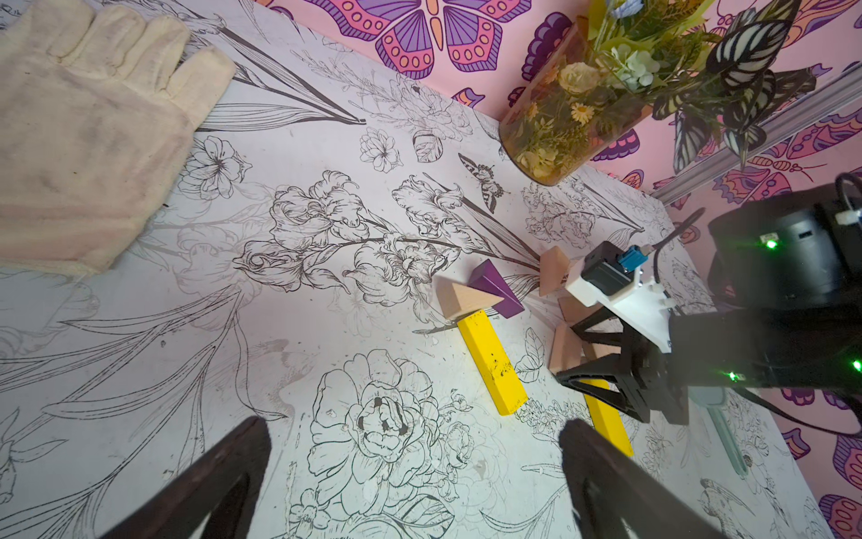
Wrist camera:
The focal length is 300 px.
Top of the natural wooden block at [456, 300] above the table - 0.03 m
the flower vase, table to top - 0.15 m
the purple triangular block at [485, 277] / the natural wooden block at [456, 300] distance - 0.05 m
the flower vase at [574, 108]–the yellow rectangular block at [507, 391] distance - 0.37 m
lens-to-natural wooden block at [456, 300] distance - 0.29 m
